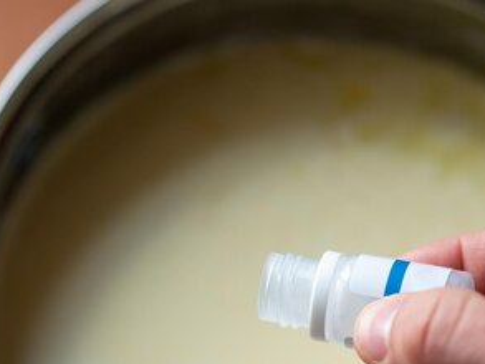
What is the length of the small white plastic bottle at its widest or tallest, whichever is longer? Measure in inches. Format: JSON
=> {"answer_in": 2.0}
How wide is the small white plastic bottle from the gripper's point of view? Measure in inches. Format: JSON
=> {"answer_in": 0.9}
